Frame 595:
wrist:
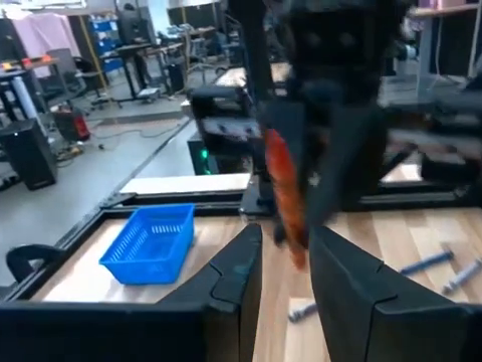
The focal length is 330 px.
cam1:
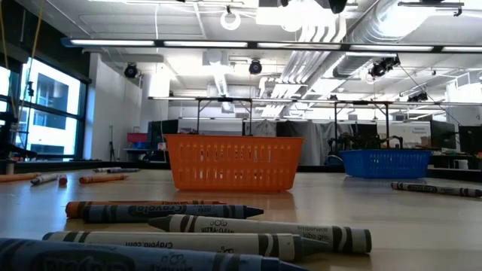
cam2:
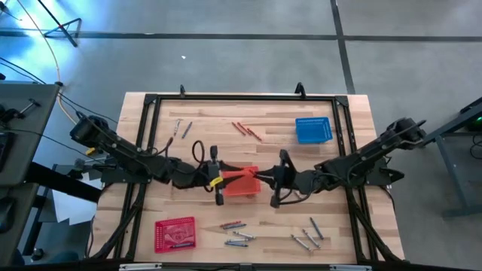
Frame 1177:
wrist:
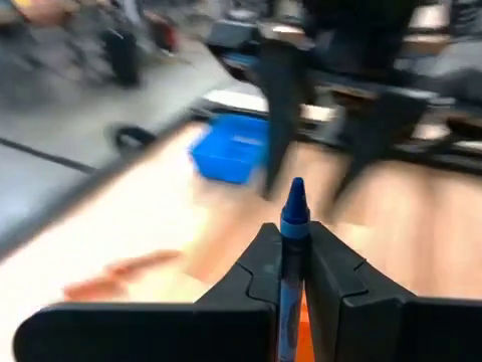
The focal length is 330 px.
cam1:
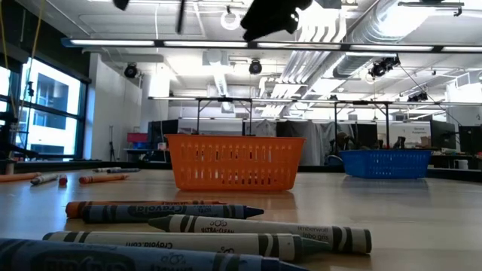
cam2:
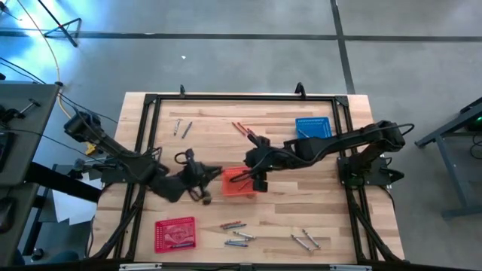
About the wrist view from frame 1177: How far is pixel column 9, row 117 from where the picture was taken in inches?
119.6 inches
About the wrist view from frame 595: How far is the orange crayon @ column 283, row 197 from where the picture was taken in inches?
5.3 inches
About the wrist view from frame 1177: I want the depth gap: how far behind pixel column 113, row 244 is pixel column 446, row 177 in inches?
2.8 inches
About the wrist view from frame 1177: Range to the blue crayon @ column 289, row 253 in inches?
3.5 inches
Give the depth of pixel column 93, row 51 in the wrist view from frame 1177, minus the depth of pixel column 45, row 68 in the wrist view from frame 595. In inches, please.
-28.2 inches
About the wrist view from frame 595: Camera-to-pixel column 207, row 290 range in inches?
2.4 inches
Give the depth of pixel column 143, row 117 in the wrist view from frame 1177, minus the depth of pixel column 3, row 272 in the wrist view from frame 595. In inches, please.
32.0 inches
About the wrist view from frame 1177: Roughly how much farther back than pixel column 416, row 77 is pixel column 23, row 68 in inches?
133.8 inches
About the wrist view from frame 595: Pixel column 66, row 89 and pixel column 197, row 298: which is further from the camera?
Pixel column 66, row 89
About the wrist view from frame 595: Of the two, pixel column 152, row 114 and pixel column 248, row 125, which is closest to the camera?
Pixel column 248, row 125
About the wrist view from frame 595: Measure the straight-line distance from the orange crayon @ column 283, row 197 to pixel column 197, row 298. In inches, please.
3.2 inches
